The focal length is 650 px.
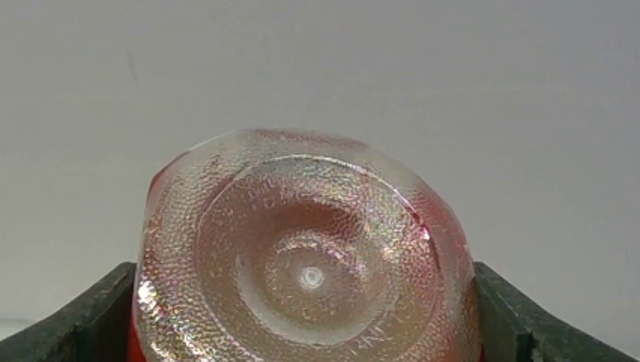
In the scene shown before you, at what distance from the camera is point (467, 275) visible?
0.423 ft

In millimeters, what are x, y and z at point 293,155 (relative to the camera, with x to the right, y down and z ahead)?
(-5, -5, 132)

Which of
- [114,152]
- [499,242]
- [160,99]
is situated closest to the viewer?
[160,99]

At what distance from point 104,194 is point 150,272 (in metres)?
0.413

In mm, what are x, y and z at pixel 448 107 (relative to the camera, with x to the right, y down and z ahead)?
(86, -49, 433)

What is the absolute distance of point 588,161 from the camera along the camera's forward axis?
1.497 ft

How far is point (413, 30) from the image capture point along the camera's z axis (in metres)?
0.397

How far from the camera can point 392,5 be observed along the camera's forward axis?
1.271 feet

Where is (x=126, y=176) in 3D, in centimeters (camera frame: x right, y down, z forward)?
(-14.4, -0.3, 49.1)

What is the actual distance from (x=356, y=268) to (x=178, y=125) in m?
0.352

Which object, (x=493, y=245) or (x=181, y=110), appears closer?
(x=181, y=110)

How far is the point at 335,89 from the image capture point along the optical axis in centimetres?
42.9

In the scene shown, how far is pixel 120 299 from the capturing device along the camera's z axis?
0.121 metres

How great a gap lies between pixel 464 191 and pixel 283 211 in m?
0.371

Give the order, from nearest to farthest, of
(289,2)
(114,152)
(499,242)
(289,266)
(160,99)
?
(289,266) → (289,2) → (160,99) → (114,152) → (499,242)

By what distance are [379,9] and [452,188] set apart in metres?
0.153

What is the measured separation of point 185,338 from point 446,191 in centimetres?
39.1

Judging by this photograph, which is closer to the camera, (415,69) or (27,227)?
(415,69)

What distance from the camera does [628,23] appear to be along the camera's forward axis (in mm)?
388

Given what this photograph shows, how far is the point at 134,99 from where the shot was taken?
1.459ft

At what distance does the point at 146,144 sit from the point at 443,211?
0.369 meters

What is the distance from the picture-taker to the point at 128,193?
0.502m

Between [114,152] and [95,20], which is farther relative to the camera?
[114,152]
